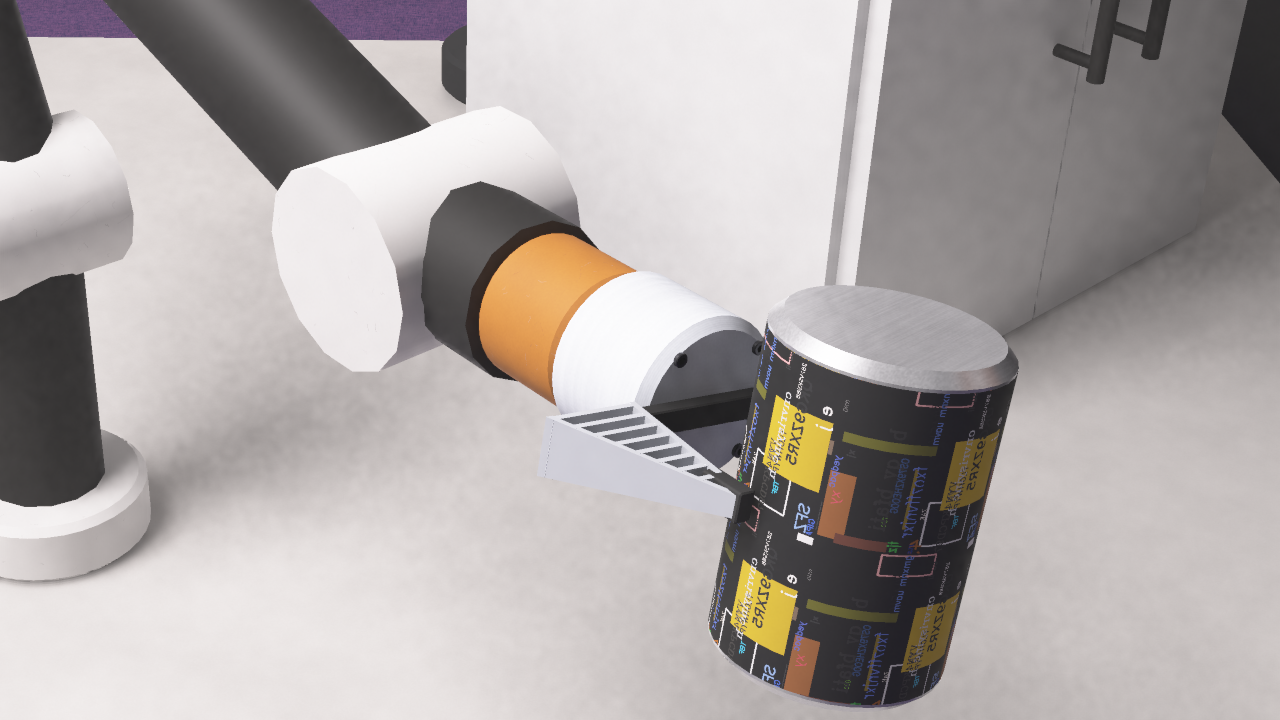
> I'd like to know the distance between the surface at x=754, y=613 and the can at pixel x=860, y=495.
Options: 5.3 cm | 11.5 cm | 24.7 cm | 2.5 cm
5.3 cm
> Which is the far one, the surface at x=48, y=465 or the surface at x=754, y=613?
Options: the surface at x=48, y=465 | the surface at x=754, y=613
the surface at x=48, y=465
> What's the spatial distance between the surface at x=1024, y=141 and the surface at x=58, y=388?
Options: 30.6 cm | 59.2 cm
59.2 cm
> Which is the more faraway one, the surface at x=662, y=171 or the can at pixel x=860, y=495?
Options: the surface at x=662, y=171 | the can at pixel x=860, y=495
the surface at x=662, y=171
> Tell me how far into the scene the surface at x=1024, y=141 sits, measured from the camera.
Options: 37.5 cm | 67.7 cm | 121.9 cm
121.9 cm
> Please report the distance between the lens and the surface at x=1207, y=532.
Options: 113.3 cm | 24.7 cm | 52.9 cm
113.3 cm
